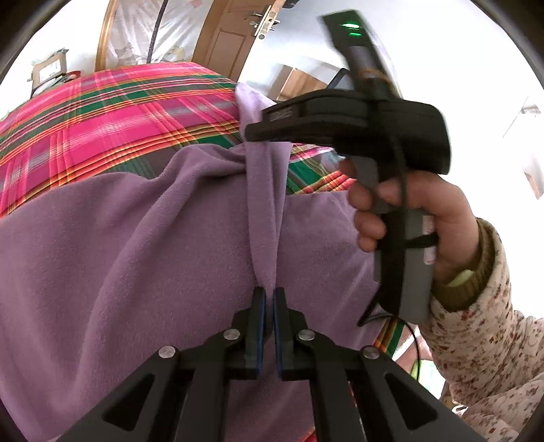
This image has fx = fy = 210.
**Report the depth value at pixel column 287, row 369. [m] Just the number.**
0.063

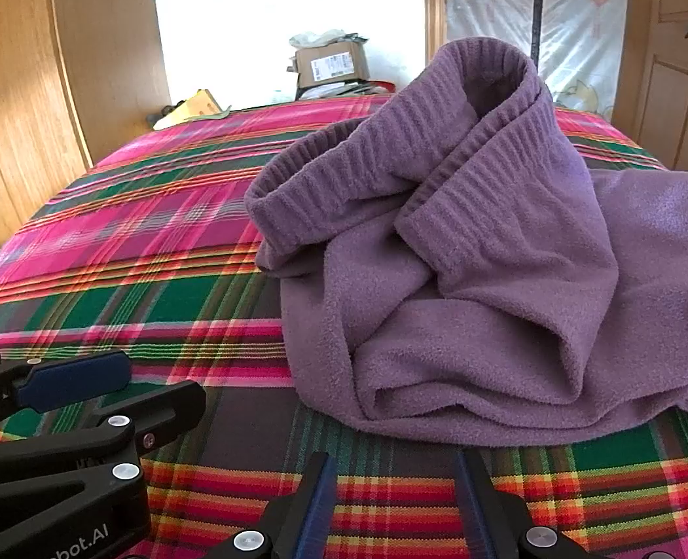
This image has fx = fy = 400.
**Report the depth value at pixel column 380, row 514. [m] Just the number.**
0.106

